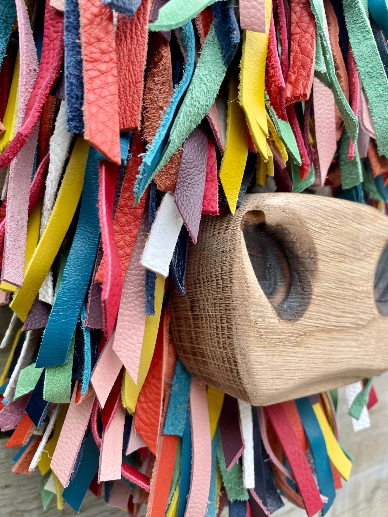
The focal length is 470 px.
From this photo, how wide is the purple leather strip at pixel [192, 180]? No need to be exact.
13 millimetres
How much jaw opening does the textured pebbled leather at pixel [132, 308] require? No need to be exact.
13 millimetres
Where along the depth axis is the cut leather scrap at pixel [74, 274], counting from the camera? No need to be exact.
245 millimetres
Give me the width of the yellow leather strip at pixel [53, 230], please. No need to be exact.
11 millimetres
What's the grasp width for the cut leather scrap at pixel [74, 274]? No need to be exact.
13 millimetres
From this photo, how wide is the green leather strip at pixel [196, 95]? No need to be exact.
14 millimetres
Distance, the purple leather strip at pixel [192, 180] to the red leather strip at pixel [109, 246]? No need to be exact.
65 millimetres
